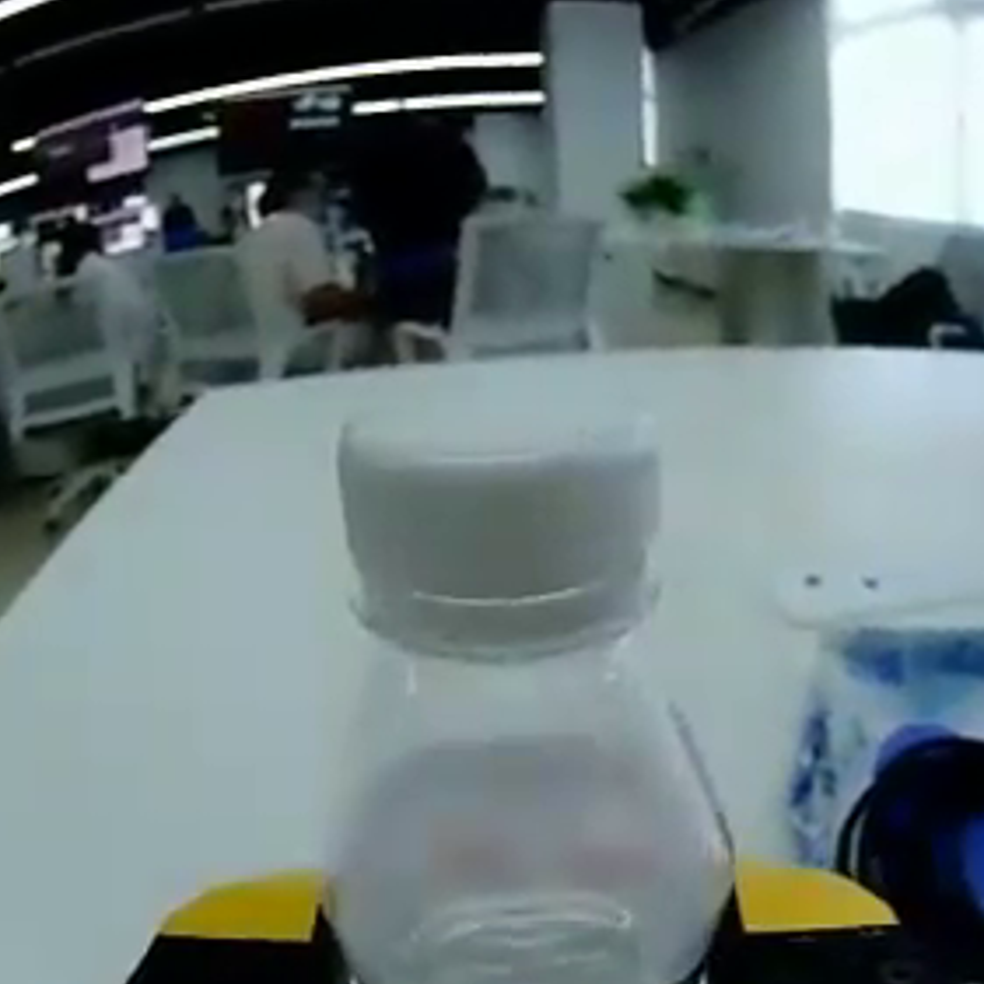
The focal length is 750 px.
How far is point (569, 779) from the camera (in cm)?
7.6
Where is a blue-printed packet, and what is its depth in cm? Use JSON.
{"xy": [961, 681], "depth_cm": 26.9}
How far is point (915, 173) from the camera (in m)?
3.027
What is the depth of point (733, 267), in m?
3.587
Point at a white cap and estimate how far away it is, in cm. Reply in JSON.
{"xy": [502, 534], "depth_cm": 6.5}
